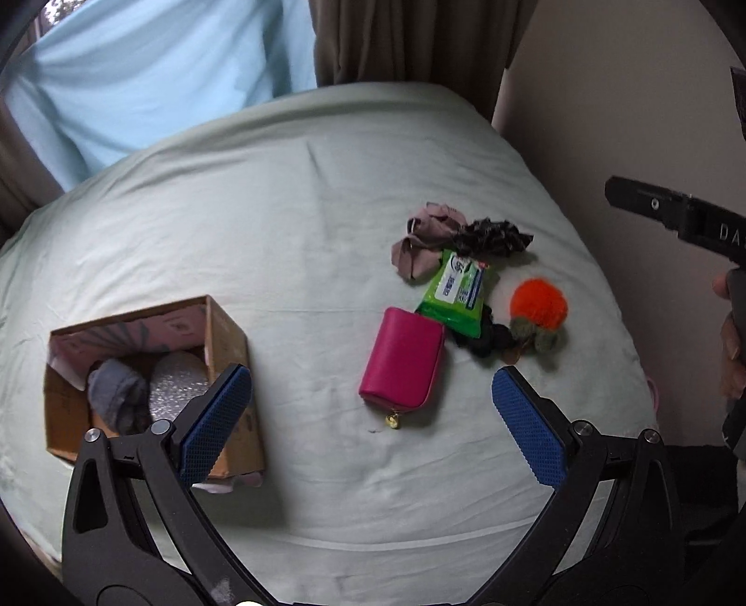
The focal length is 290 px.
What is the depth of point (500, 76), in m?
0.570
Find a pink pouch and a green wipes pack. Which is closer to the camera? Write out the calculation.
Pink pouch: at (404, 361), depth ≈ 26.8 cm
Green wipes pack: at (459, 292), depth ≈ 30.9 cm
Depths: 26.8 < 30.9
Answer: pink pouch
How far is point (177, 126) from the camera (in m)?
0.629
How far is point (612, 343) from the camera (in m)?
0.293
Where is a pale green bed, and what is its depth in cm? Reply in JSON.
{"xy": [280, 210], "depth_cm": 41.8}
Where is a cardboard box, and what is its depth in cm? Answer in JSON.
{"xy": [229, 336], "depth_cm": 25.7}
